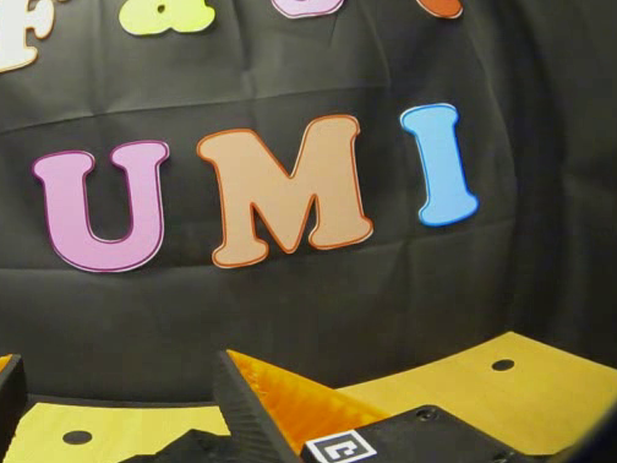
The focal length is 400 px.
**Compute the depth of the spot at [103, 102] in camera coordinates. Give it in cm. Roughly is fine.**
69 centimetres

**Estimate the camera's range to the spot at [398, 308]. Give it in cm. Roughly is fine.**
83 centimetres

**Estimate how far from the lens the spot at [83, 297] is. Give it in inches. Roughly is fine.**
27 inches

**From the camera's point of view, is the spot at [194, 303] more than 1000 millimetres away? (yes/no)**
no

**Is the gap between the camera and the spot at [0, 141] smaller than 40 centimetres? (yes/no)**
no

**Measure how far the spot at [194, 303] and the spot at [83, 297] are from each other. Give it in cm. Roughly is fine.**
22 centimetres

